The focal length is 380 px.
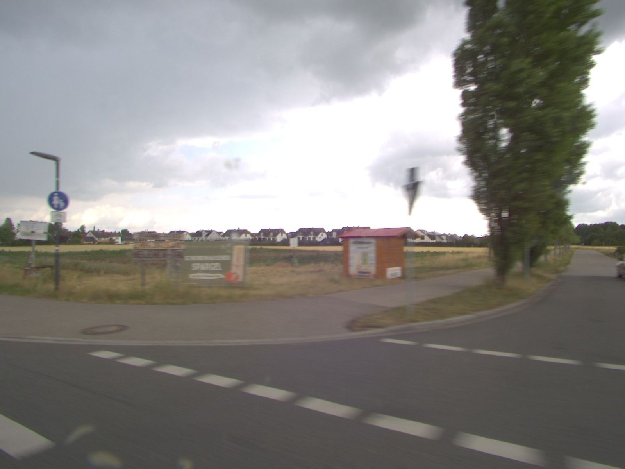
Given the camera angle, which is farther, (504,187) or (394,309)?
(504,187)

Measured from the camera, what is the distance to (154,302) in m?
10.4

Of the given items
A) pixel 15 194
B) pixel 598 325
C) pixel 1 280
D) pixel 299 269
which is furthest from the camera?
pixel 299 269

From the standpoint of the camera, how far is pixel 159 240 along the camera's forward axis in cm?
1139

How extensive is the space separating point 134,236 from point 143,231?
0.90ft

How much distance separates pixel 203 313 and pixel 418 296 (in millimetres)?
6376

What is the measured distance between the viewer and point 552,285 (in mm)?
16010

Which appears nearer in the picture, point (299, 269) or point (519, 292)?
point (519, 292)

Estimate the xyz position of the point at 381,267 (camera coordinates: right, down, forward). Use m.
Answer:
(3.19, 1.45, 17.60)

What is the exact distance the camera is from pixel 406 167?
8557 millimetres

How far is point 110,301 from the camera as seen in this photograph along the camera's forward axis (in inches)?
420

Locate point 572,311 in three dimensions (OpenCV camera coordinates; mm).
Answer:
(6704, 1902, 9654)

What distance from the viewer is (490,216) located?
1256 cm

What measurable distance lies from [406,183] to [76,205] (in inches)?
395

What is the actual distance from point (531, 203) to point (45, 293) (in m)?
15.0

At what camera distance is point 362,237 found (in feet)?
59.7

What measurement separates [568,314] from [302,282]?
11035 mm

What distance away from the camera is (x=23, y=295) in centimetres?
1204

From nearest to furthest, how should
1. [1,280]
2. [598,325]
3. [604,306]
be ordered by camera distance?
[598,325] → [604,306] → [1,280]

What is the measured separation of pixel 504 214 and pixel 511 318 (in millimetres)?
4995

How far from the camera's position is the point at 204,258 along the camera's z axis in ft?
50.7

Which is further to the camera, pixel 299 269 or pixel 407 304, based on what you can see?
pixel 299 269

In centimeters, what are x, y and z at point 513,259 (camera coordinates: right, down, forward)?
(654, 79, 1225)
